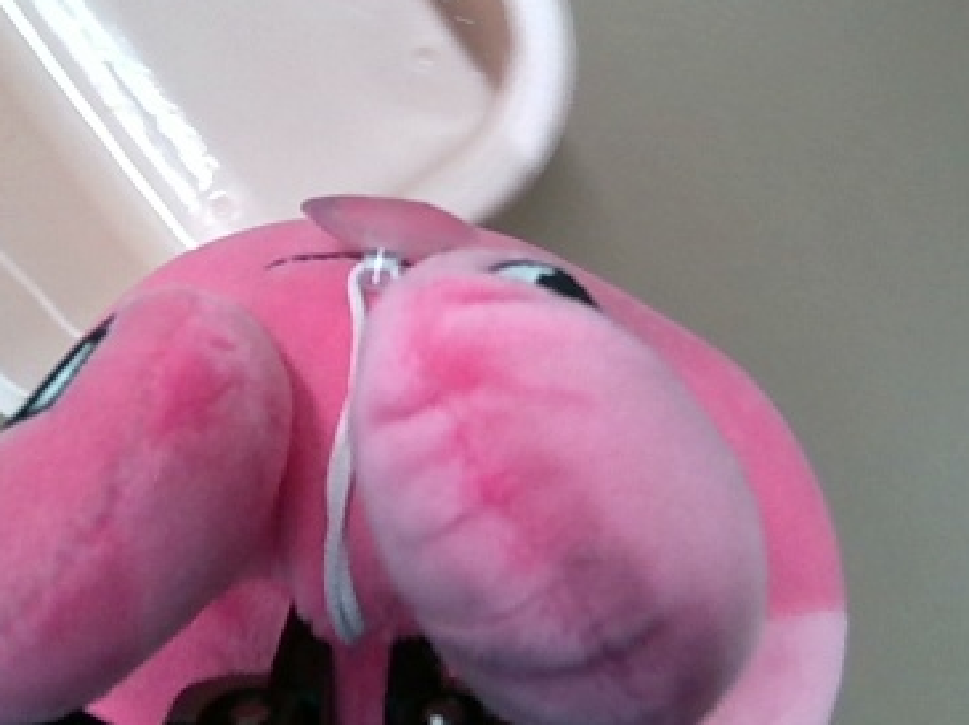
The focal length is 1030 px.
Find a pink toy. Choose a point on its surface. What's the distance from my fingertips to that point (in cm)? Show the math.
Where the fingertips would meet: at (379, 641), depth ≈ 16.4 cm
Pink toy: at (378, 420), depth ≈ 11.8 cm
Ahead = object depth - fingertip depth = 11.8 - 16.4 = -4.6 cm
Right of the fingertips ≈ 0.3 cm
Down from the fingertips ≈ -4.2 cm
Total distance = sqrt(ahead^2 + right^2 + down^2) = sqrt((-4.6)^2 + 0.3^2 + (-4.2)^2) = 6.2 cm
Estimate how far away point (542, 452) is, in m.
0.108
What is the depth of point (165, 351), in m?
0.130
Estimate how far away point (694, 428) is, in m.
0.115
